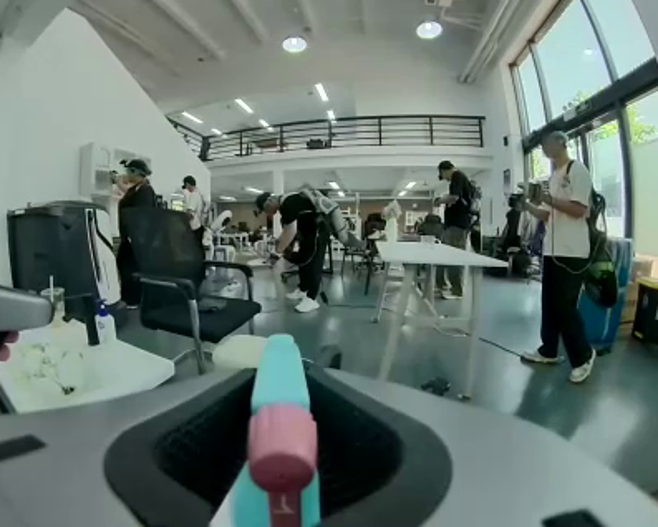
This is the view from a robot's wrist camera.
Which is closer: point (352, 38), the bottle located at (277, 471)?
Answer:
the bottle located at (277, 471)
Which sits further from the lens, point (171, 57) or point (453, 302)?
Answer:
point (171, 57)
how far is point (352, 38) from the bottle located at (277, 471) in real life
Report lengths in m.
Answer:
about 6.70 m
